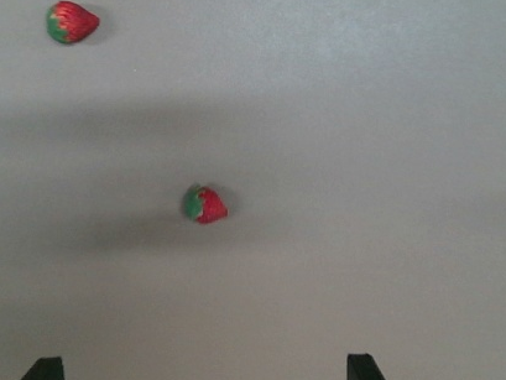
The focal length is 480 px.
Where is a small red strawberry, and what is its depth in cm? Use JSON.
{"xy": [71, 22], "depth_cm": 36.0}
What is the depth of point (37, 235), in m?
0.43
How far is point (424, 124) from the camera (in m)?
0.40
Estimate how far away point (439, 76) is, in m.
0.39
